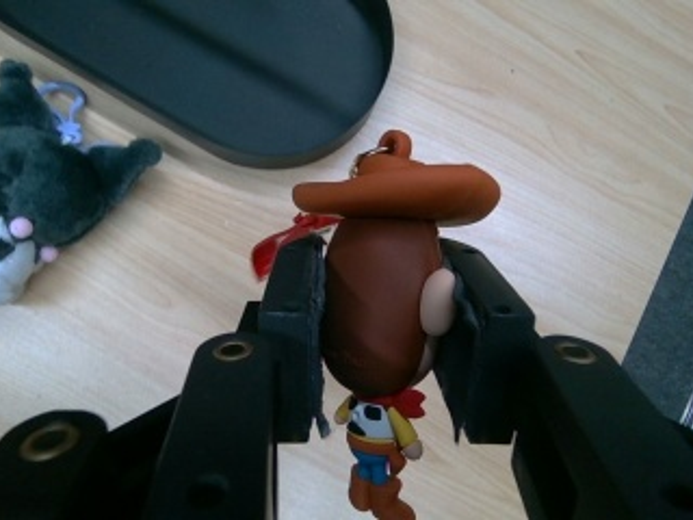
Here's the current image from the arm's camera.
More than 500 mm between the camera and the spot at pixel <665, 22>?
nope
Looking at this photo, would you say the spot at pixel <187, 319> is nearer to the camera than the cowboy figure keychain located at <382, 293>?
nope
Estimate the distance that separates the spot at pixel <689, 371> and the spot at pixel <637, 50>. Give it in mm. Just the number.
939
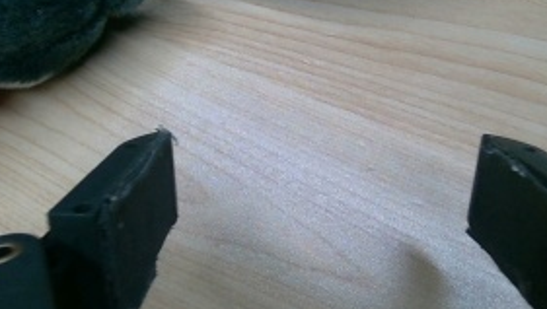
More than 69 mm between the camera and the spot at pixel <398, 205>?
yep
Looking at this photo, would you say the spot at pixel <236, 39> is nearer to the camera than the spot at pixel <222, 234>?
nope
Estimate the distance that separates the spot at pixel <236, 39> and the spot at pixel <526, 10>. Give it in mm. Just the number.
116
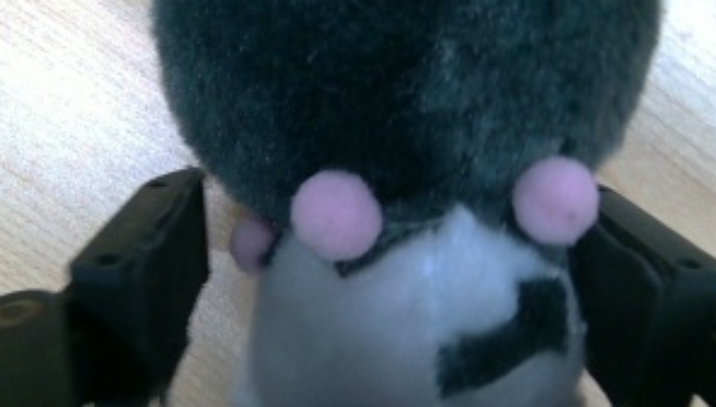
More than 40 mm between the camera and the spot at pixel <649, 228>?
yep
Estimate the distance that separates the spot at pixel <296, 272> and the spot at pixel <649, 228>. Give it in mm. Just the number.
48
